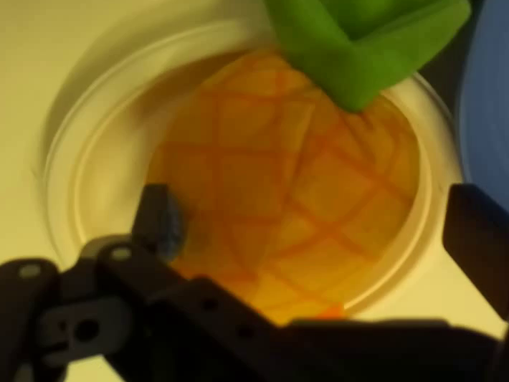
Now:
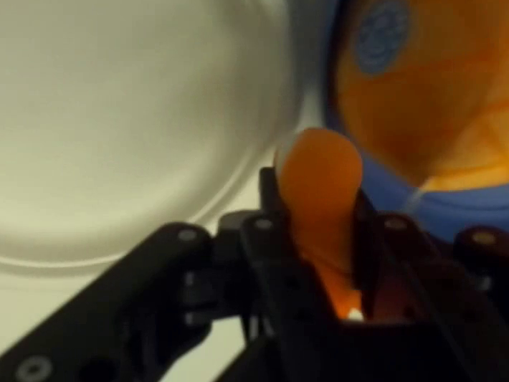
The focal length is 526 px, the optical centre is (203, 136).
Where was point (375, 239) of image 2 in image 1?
on the gripper
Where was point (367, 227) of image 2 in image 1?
on the gripper
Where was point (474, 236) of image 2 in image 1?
on the gripper
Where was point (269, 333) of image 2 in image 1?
on the gripper
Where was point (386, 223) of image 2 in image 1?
on the gripper
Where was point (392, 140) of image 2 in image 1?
moved
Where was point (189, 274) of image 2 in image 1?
on the gripper
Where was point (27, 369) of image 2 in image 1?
on the gripper
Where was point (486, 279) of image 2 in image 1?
on the gripper
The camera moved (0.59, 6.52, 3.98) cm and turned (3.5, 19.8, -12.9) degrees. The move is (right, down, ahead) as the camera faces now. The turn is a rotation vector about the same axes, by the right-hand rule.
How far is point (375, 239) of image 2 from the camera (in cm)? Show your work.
Match in image 1: it moves with the camera, so can't triangulate
Depth by eye ≈ 12.5 cm
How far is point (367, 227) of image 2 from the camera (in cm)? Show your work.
Match in image 1: it moves with the camera, so can't triangulate
Depth by eye ≈ 13.3 cm
